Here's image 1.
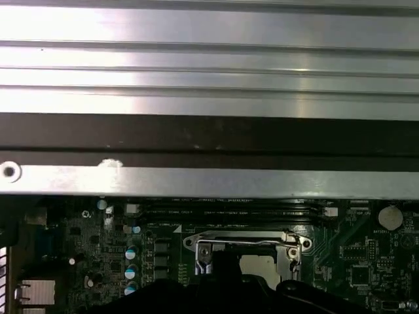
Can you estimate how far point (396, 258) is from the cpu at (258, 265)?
12 centimeters.
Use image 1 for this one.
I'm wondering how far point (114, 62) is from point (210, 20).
9 centimeters.
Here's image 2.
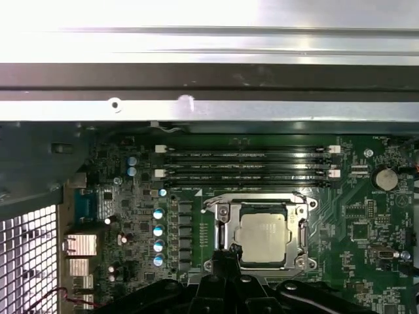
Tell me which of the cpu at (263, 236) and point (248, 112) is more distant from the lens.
The cpu at (263, 236).
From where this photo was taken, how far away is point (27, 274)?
25 centimeters.
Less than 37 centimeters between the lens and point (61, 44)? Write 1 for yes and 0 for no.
1
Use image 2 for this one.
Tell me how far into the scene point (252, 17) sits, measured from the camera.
25 centimeters.
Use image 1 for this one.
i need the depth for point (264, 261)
20 centimeters.
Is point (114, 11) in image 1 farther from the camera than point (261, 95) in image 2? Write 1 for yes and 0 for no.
1
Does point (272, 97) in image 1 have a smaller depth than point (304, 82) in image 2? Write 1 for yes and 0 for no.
0
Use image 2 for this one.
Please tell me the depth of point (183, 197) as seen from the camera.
24 centimeters.
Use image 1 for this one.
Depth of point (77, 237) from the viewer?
21 centimeters.
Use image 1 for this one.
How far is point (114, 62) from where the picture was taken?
22 centimeters.
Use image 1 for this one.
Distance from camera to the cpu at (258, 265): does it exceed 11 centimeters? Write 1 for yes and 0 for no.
1
